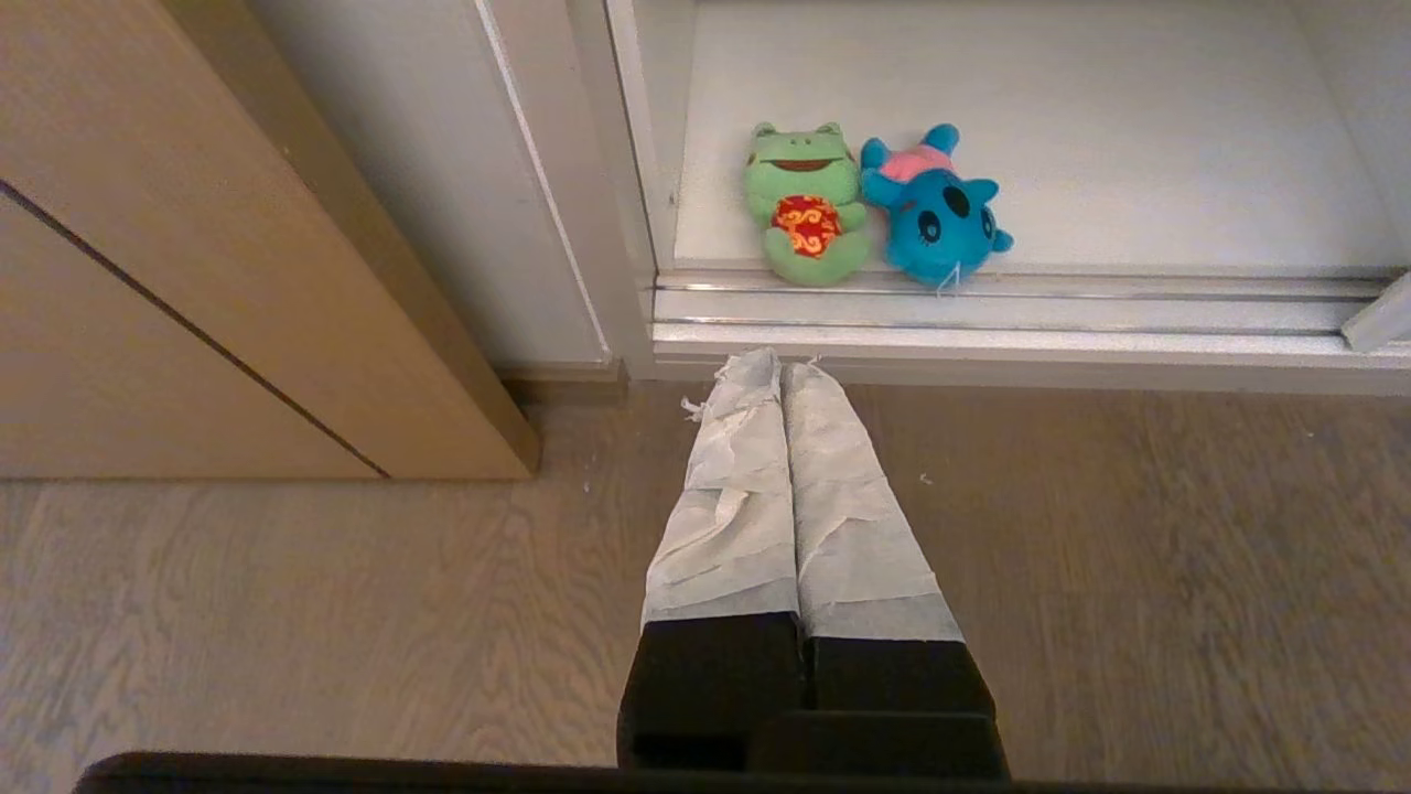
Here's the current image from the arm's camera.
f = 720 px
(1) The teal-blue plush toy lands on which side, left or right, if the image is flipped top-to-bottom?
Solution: right
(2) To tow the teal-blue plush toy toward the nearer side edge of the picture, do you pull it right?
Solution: yes
